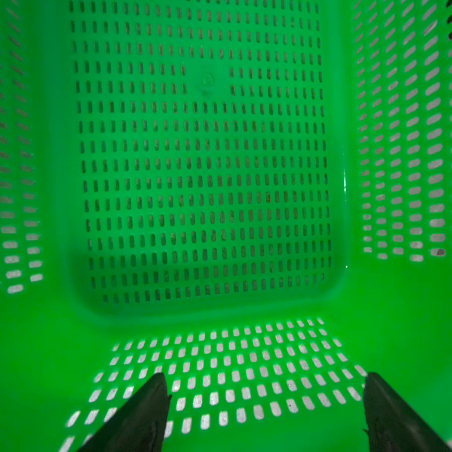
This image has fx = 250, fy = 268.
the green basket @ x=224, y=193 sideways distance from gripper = 0.028 m left
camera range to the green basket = 0.177 m
